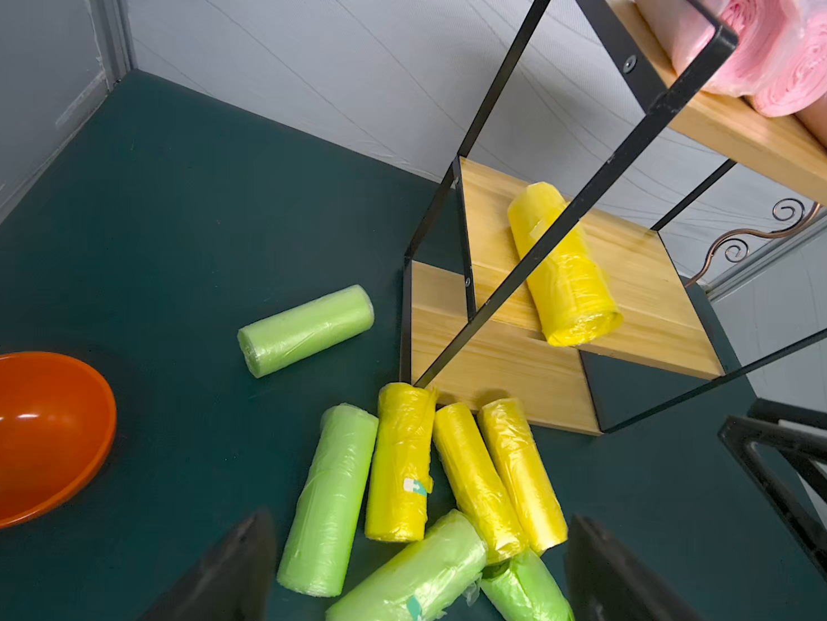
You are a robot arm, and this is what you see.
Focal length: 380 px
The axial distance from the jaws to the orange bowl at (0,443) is 0.143 m.
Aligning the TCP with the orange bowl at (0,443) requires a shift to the left.
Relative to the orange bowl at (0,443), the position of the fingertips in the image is lower.
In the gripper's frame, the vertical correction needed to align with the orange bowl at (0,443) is 0.103 m down.
